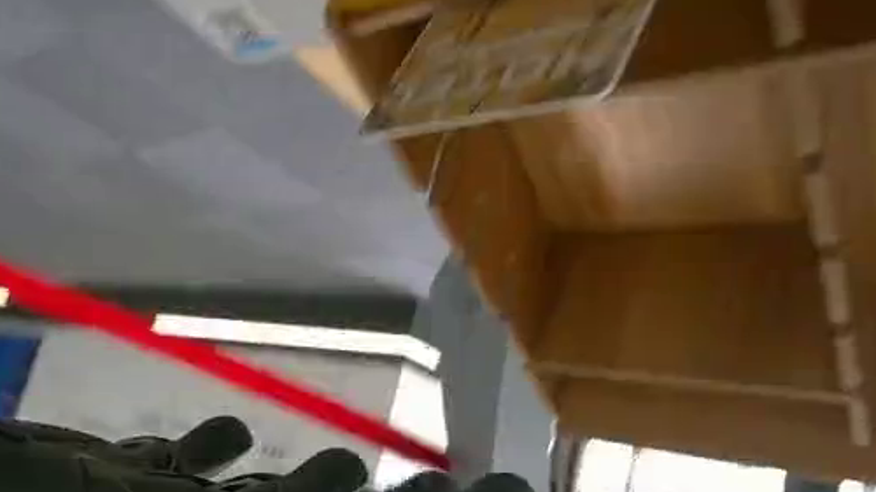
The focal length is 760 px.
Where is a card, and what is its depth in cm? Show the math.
Pixel: (524, 44)
Endpoints: (379, 99), (651, 13)
Apparent size = sqrt((651 - 379)^2 + (99 - 13)^2) = 285 px
Physical size ≈ 5.3 cm
Depth = focal length * physical size / apparent size = 760 * 5.3 / 285 = 14.1 cm
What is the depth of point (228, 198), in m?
2.813
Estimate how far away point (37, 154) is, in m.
2.903
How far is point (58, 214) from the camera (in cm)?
359.6
